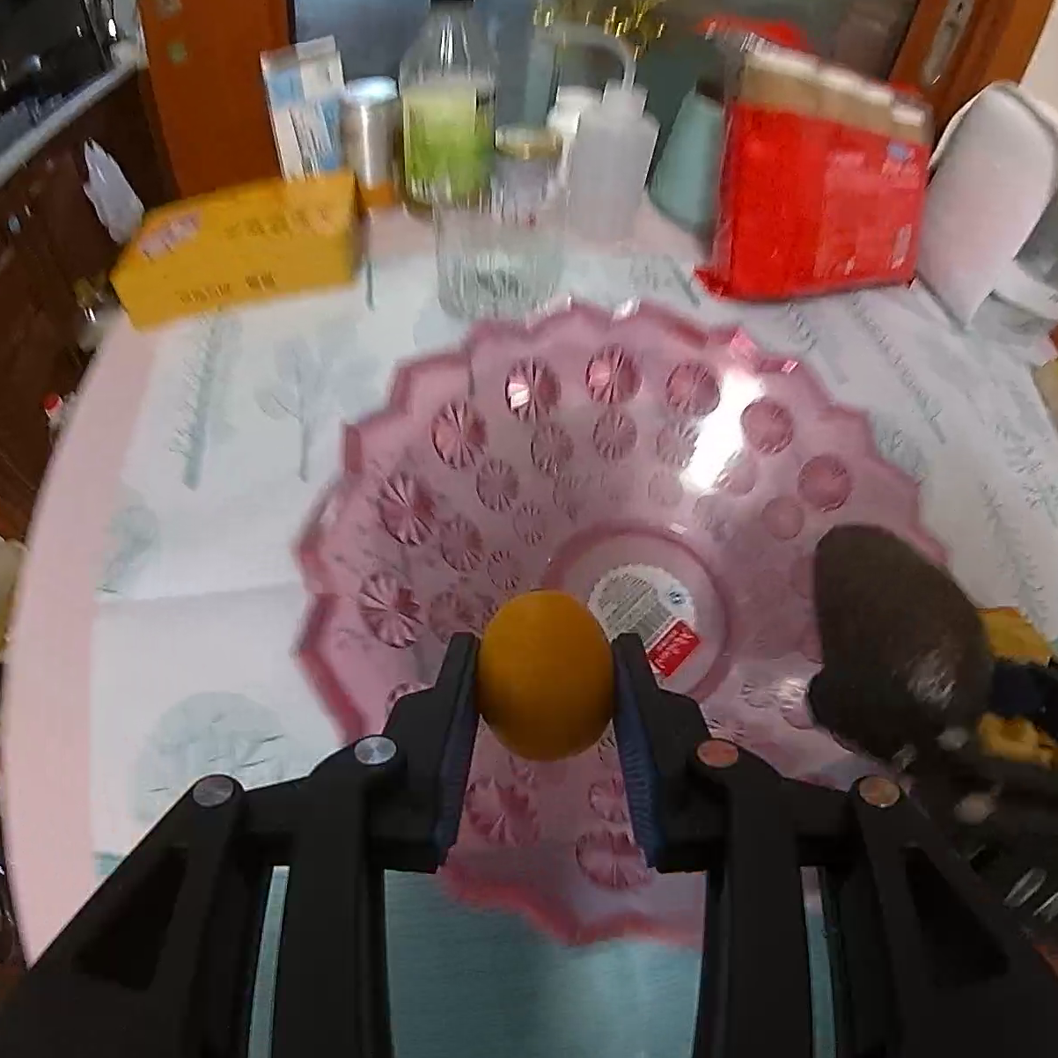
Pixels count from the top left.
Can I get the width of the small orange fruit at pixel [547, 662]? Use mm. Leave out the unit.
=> 28
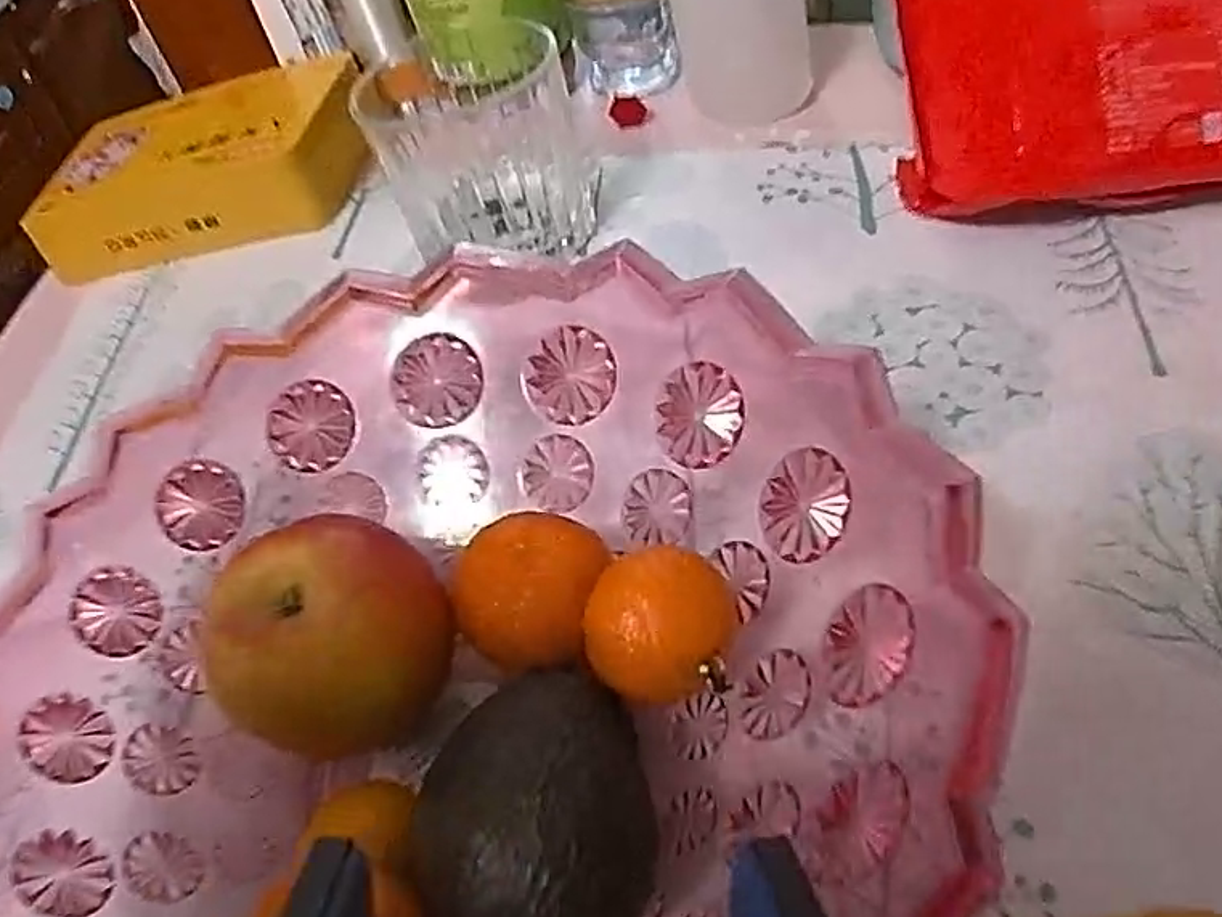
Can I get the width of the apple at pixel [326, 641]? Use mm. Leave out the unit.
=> 66
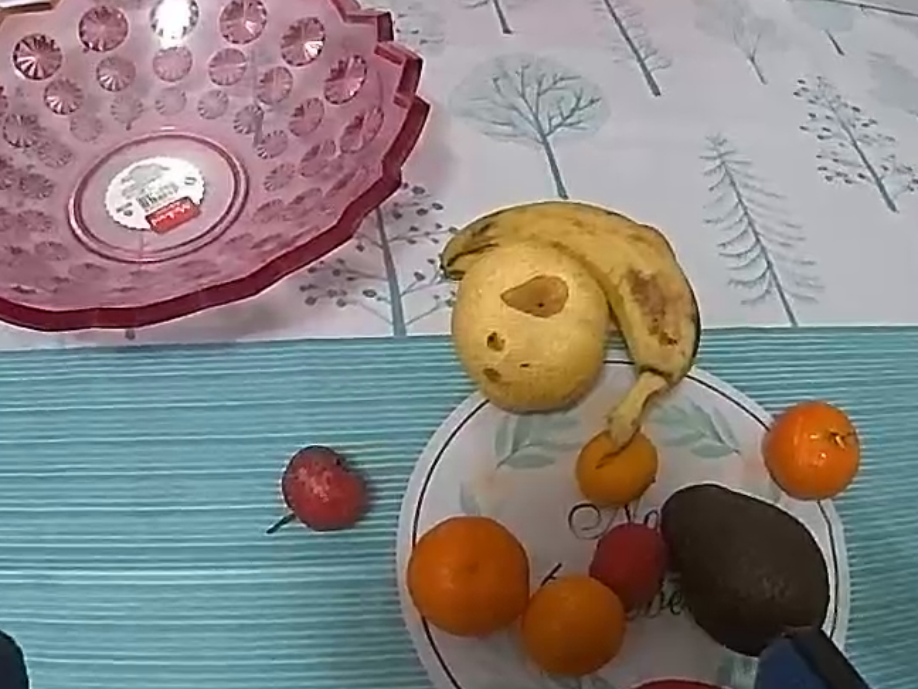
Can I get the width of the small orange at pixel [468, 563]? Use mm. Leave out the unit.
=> 46
